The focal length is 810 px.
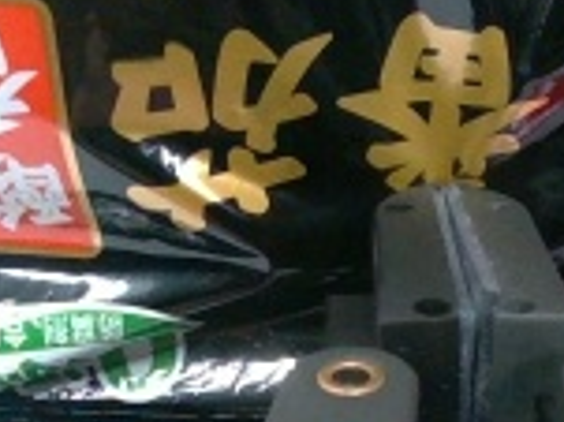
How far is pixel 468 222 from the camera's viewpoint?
4.08 inches

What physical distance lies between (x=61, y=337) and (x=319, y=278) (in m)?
0.036

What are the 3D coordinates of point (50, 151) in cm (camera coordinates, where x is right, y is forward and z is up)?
(-3.0, 11.4, 0.8)

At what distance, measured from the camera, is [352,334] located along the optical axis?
0.315 ft

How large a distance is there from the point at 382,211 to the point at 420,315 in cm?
3.0

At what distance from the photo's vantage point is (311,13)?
12.9 cm

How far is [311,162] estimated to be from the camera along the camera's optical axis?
118 mm

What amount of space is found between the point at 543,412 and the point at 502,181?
5.0 centimetres

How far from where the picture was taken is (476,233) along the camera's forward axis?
0.328 ft

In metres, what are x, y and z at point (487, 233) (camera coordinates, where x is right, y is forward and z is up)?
(0.026, 0.100, -0.003)

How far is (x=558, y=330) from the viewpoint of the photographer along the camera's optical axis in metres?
0.081

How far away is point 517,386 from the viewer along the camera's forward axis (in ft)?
0.270

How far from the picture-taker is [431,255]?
0.097 meters

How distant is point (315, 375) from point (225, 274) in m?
0.042

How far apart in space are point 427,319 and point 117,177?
52 millimetres

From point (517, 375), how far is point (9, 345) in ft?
0.219

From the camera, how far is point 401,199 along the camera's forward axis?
116 mm

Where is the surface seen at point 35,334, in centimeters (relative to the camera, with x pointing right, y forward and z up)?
(-3.2, 11.1, -1.7)
